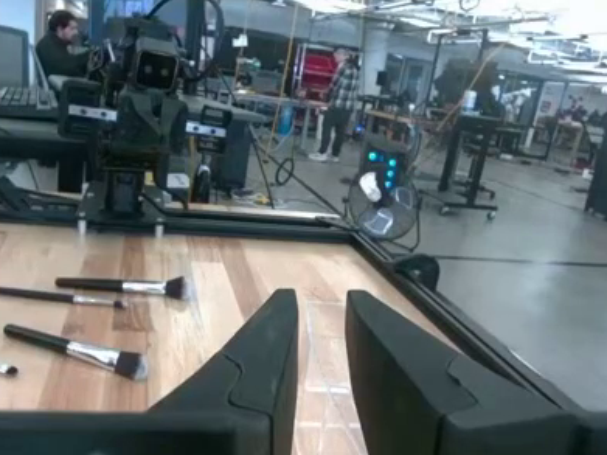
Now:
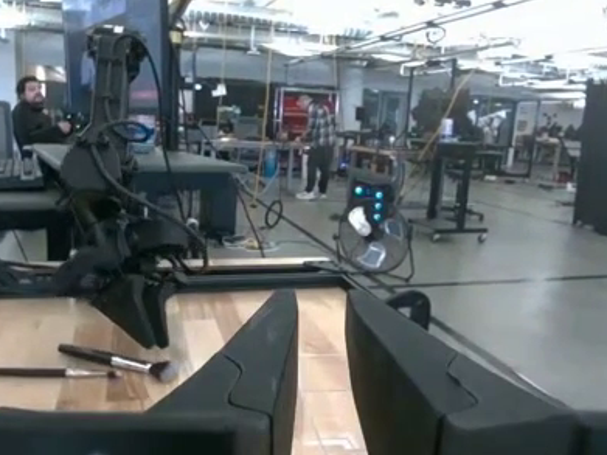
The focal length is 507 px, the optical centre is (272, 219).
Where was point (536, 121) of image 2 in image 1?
[560, 103]
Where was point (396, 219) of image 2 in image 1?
[407, 188]
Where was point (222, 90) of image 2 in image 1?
[244, 41]
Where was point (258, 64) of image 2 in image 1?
[283, 17]
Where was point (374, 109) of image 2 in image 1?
[396, 75]
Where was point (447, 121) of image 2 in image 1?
[471, 94]
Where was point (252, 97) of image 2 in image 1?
[273, 50]
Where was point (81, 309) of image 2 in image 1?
[90, 241]
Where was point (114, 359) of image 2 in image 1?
[124, 284]
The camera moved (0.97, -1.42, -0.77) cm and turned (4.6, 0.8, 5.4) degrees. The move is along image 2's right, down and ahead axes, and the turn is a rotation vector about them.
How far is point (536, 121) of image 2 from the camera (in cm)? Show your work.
Match in image 1: (560, 103)
Lens distortion: small
With the camera's turn undone = (560, 103) rotated by (-4.6, -0.8, -5.4) degrees = (536, 120)
Disparity in y = 120 - 121 = -1 px, too small to triangulate
Depth by eye ~ 531.7 cm
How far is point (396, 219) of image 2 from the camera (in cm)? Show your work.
Match in image 1: (407, 188)
Lens distortion: small
With the camera's turn undone = (407, 188) rotated by (-4.6, -0.8, -5.4) degrees = (398, 217)
Disparity in x = 398 - 396 = 2 px, too small to triangulate
Depth by eye ~ 365.8 cm
